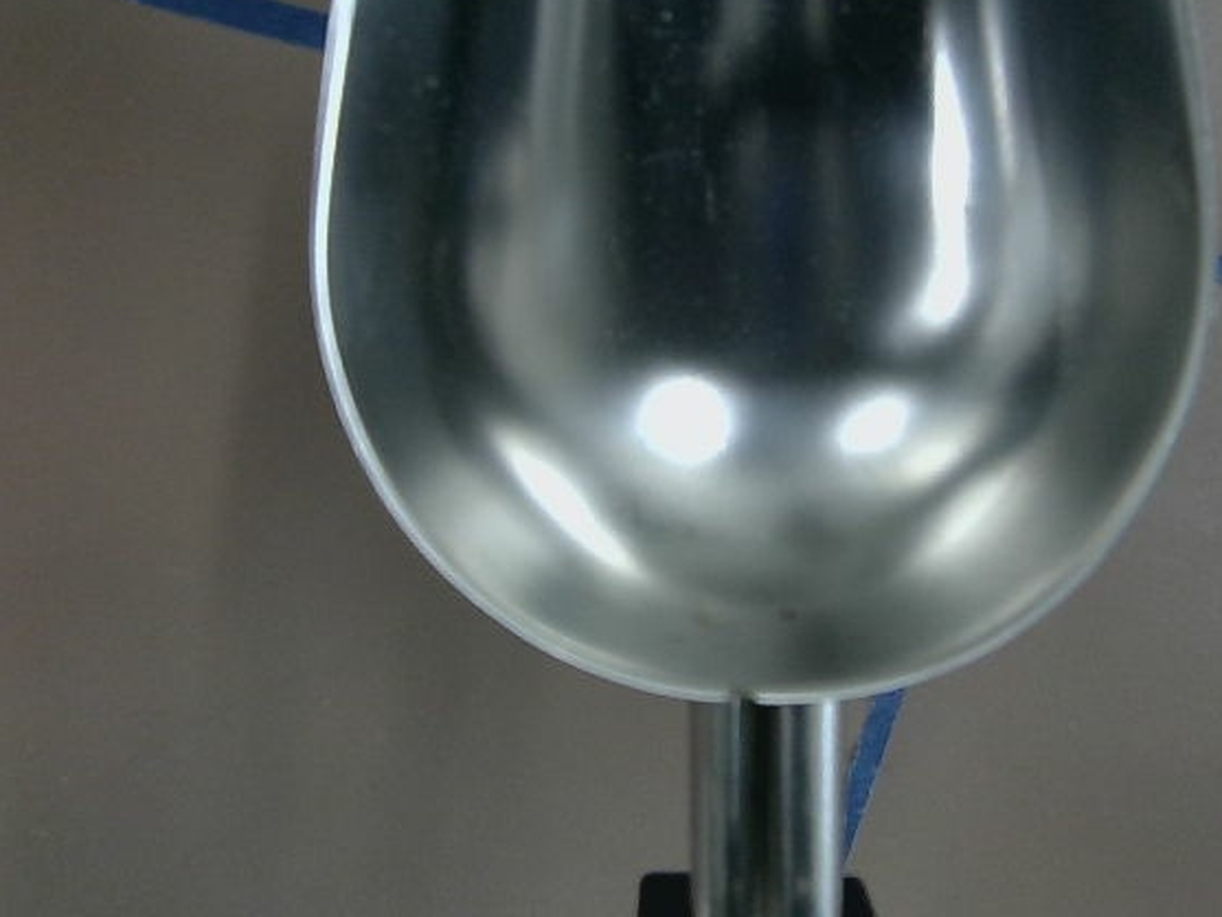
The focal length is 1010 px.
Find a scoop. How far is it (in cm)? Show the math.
Location: (764, 248)
Endpoints: (334, 390), (1190, 390)
Apparent size = 1190 - 334 = 856 px
True size: about 10.6 cm
Depth = focal length * true size / apparent size = 1010 * 10.6 / 856 = 12.5 cm
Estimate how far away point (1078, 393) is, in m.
0.129
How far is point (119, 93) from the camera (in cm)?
26.7
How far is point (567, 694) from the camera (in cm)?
31.7
